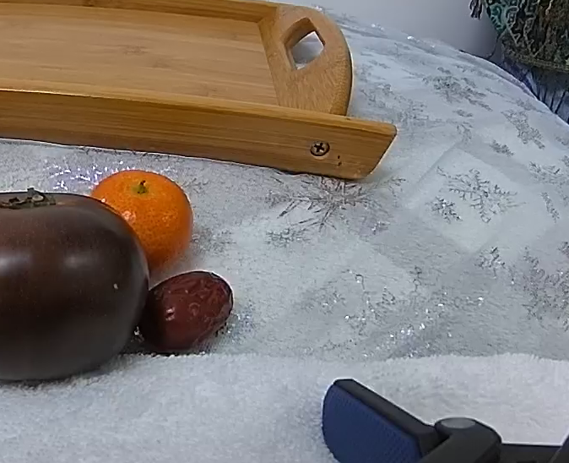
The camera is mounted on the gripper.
Quick one: depth of the spot at pixel (339,77)?
298 mm
Quick one: depth of the spot at pixel (218,9)?
476 mm
Quick one: depth of the spot at pixel (82,397)?
146 mm
Quick one: depth of the spot at pixel (51,437)?
134 mm
Quick one: depth of the spot at pixel (468,185)?
311 mm
Quick one: depth of the spot at pixel (400,203)?
278 mm
what depth is the spot at pixel (551,183) at
340 mm
Distance between the spot at pixel (339,77) and the spot at pixel (468,185) please
85 mm
